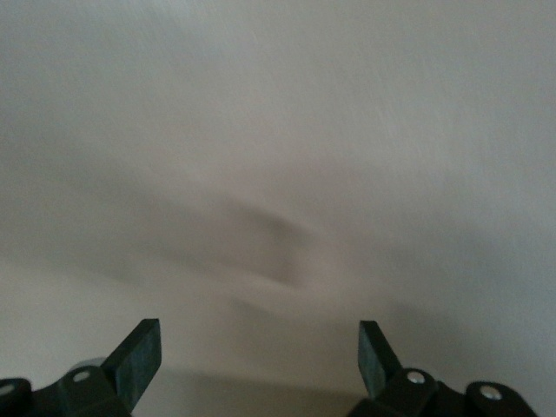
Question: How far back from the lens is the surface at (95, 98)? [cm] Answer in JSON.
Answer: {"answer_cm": 16.3}

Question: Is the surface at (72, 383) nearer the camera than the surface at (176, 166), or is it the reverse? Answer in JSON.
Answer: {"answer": "surface at (72, 383)"}

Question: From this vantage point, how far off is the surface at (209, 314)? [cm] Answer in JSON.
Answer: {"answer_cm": 20.2}

